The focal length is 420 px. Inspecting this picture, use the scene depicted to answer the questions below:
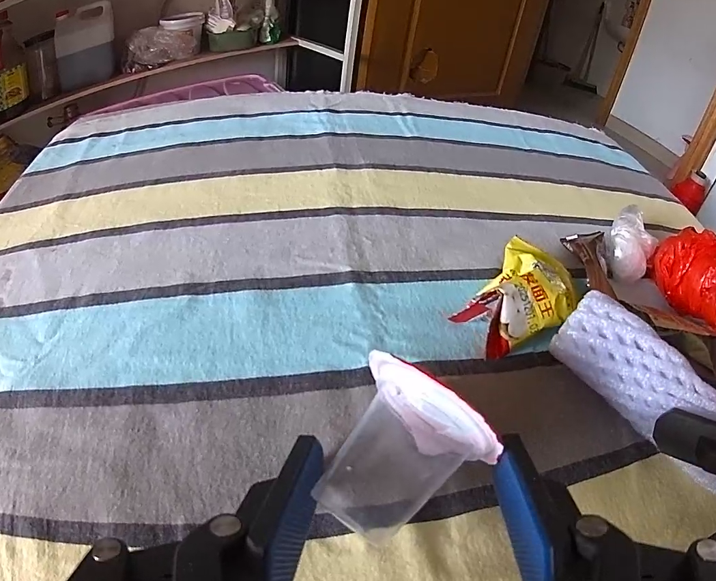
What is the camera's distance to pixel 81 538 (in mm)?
94

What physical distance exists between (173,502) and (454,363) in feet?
0.369

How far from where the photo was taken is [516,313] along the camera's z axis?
6.05 inches

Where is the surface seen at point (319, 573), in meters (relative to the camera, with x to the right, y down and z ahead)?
(-0.013, 0.078, 0.098)

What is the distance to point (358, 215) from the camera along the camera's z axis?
22.1cm

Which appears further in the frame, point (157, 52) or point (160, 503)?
point (157, 52)

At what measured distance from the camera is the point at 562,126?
38.3cm

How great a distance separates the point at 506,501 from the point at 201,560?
7.4 cm

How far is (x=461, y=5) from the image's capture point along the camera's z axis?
3.546 ft

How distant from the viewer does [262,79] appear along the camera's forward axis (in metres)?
0.967

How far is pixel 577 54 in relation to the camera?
2.834 meters

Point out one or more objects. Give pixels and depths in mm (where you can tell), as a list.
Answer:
- clear plastic cup (385, 469)
- striped cloth (207, 291): 173 mm
- metal shelf rack (357, 16): 847 mm

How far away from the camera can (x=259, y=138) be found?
284 mm

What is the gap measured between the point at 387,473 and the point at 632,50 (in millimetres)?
2796

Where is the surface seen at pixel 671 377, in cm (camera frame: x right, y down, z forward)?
(11.4, 2.9, 12.0)

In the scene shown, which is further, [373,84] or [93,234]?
[373,84]

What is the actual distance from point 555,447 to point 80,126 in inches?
17.16

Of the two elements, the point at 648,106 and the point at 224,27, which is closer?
the point at 224,27
